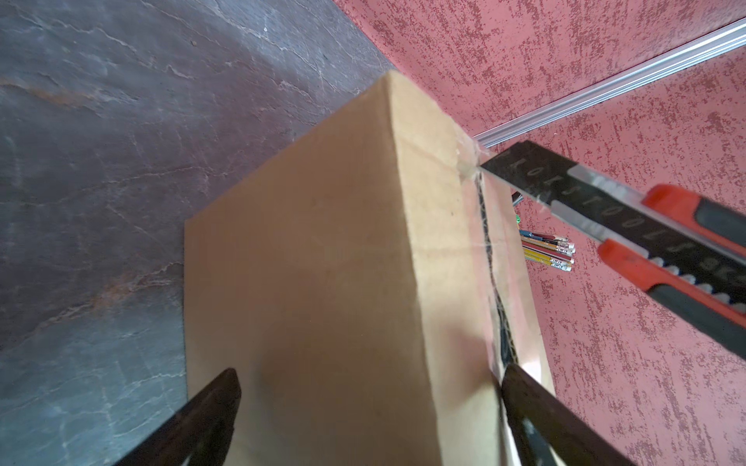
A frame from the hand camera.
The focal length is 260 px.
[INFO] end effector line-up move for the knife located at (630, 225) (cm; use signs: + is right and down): 8.7, -5.0
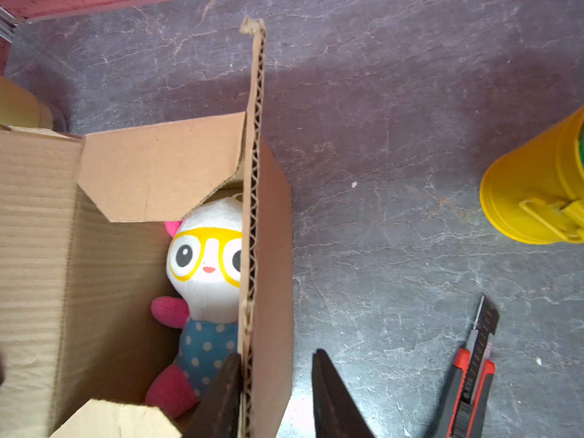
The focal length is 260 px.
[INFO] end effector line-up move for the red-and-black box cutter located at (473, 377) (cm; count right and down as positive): 19.0, 14.5
